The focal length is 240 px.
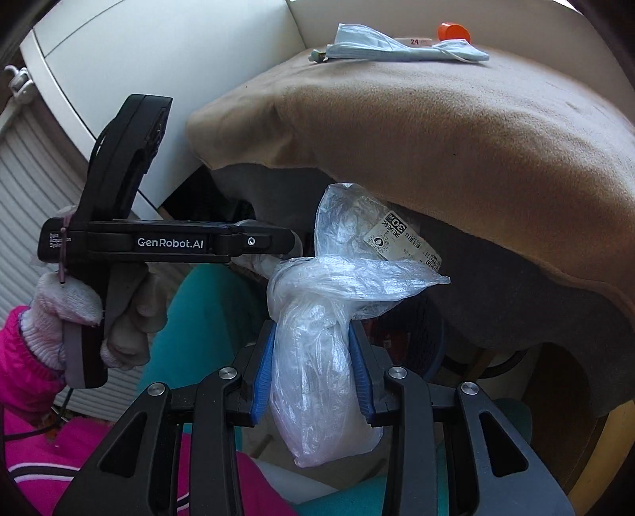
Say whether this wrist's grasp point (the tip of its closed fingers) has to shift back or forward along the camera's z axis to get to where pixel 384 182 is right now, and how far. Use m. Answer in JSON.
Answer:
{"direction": "forward", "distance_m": 0.043}

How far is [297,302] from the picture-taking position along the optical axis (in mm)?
114

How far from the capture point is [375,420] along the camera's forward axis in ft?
0.207

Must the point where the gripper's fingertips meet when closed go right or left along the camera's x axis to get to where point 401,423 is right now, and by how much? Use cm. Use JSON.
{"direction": "right", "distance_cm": 2.3}

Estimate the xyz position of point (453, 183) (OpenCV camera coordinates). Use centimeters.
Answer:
(8.7, -5.0, 12.7)

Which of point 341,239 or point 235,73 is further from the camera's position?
point 235,73

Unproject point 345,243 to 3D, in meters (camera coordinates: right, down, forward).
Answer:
(0.020, -0.012, 0.148)

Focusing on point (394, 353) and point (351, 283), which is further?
point (394, 353)

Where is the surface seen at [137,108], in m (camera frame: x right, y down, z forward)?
(-0.100, -0.088, 0.090)

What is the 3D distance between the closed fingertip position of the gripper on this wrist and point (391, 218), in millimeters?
85

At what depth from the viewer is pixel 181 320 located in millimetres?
327

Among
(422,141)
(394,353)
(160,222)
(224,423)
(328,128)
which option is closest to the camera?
(224,423)

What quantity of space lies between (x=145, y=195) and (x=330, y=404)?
1.916 feet

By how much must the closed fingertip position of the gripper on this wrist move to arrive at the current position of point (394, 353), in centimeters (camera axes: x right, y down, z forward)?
(17.0, 15.1, 33.6)

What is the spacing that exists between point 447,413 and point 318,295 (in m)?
0.077

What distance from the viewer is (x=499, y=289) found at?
16.4cm

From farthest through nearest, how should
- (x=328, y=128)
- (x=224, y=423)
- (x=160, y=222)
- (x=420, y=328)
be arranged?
(x=420, y=328), (x=328, y=128), (x=160, y=222), (x=224, y=423)

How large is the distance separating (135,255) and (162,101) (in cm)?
9.1

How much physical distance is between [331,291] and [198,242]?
0.069 meters

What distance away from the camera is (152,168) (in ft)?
1.440

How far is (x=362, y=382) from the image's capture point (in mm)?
77

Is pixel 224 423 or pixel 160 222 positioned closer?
pixel 224 423

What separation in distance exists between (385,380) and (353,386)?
2.0 centimetres

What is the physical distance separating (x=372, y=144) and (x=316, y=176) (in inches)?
5.24

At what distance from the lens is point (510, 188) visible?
0.098 metres

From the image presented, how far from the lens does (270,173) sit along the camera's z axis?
0.322 m

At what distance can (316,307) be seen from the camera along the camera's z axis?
11.1cm
